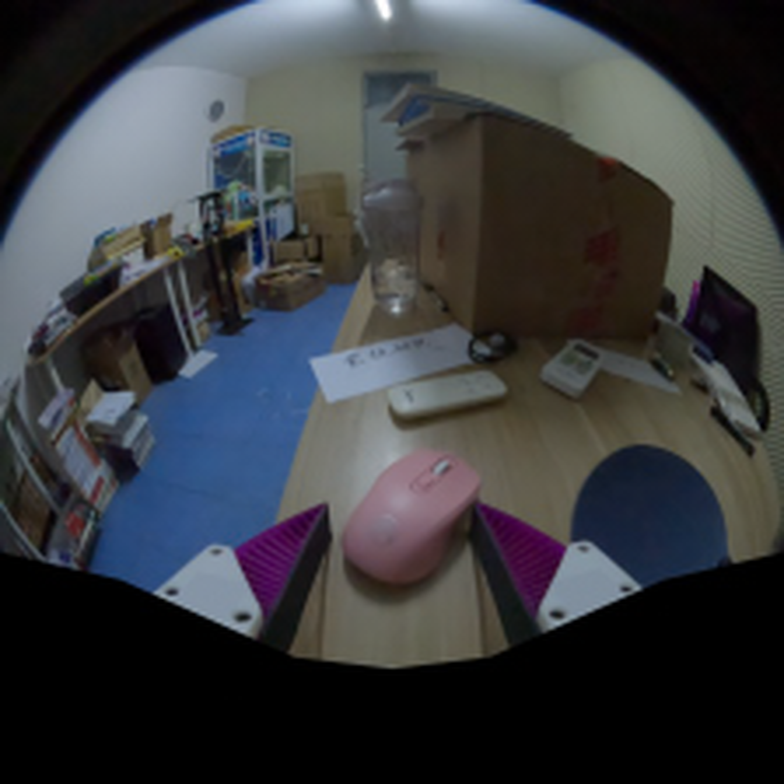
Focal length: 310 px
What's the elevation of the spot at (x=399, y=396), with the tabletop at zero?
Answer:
0.6 inches
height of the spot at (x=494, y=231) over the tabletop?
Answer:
6.0 inches
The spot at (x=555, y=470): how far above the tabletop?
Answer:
0.0 inches
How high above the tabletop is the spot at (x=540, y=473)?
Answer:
0.0 inches
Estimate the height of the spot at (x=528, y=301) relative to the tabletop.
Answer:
2.3 inches
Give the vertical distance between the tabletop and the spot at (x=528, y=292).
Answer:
2.8 inches
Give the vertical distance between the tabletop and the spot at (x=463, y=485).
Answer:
1.8 inches
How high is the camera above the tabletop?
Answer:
7.7 inches
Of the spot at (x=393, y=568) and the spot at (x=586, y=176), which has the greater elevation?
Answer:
the spot at (x=586, y=176)
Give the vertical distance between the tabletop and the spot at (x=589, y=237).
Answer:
6.6 inches
